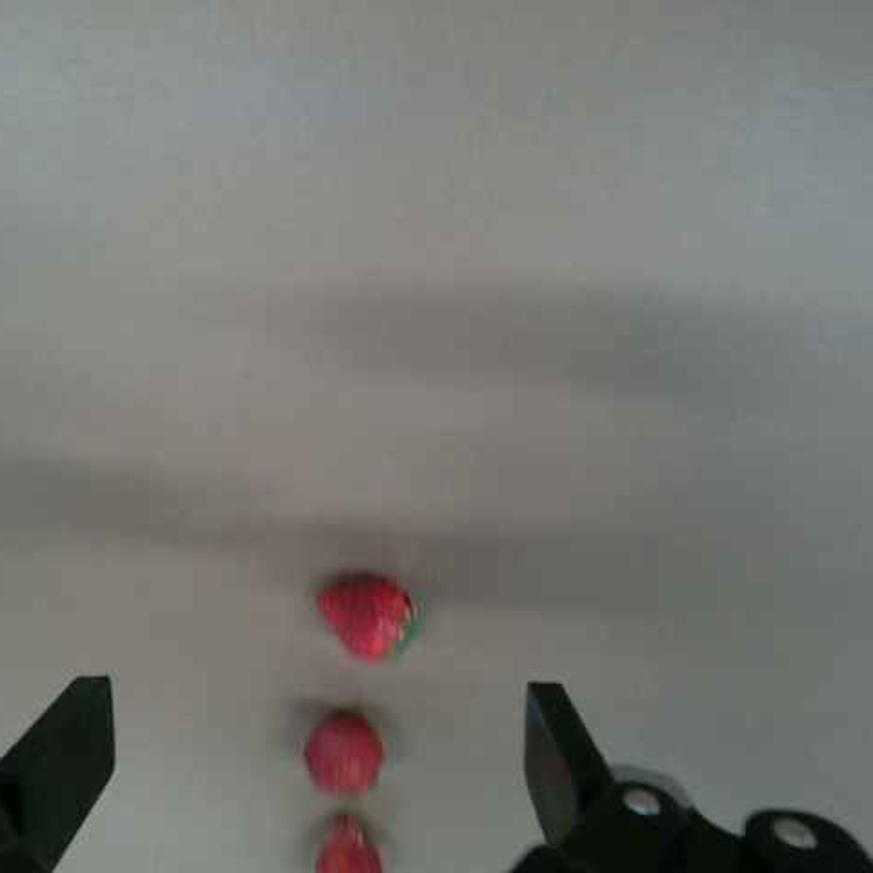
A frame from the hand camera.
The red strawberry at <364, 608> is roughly 3 cm across.
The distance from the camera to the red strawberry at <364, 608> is 26 cm.
